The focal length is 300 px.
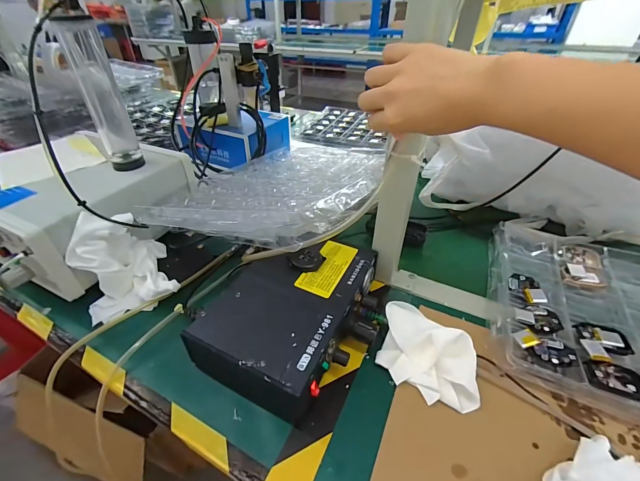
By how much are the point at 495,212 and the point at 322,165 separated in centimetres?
36.3

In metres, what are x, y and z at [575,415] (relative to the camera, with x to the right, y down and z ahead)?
(0.269, 0.185, 0.337)

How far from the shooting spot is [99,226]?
409 millimetres

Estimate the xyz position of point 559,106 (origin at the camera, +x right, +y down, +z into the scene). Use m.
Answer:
(0.144, -0.080, 0.185)

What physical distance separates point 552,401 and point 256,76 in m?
0.735

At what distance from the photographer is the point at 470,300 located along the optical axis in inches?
18.07

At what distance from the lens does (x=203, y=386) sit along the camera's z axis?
354 mm

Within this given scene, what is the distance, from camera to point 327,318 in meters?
0.359

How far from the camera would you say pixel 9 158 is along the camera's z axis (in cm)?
53.1

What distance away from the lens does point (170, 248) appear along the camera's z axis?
0.508m

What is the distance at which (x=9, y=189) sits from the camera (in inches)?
17.48

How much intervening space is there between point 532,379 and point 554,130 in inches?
11.38

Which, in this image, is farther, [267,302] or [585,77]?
[267,302]

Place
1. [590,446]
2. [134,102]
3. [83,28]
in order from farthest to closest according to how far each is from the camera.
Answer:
[134,102] > [83,28] > [590,446]

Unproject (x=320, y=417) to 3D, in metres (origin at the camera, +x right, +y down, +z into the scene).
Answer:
(0.000, 0.189, 0.332)

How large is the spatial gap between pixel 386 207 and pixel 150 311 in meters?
0.368

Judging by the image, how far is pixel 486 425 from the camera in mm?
326

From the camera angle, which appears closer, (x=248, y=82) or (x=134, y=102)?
(x=248, y=82)

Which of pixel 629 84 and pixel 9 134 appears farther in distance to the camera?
pixel 9 134

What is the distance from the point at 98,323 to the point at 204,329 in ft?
0.620

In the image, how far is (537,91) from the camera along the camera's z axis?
7.55 inches

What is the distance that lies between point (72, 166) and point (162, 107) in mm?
600

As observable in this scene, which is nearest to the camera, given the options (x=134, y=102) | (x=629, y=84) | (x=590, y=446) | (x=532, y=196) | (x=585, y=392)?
(x=629, y=84)
